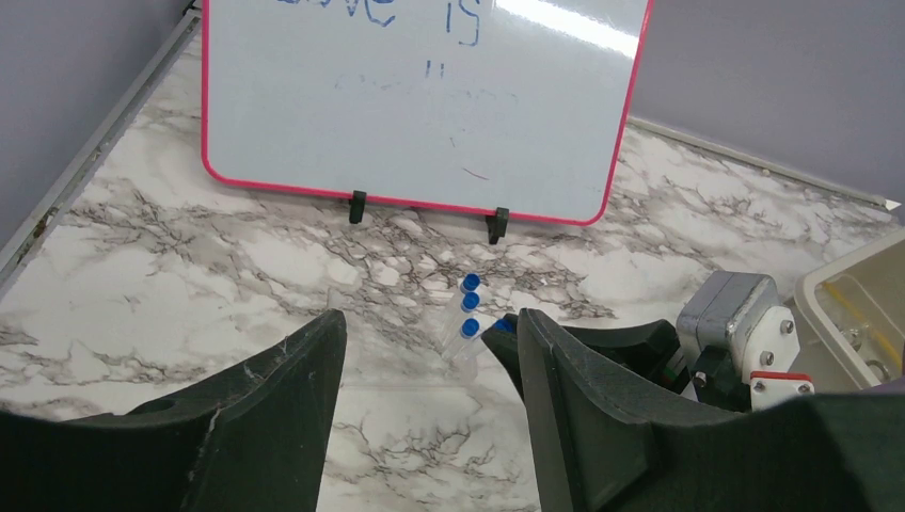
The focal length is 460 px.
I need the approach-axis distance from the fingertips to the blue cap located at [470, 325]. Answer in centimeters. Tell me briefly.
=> 11.5 centimeters ahead.
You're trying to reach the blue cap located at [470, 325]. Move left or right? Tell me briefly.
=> Right, I think.
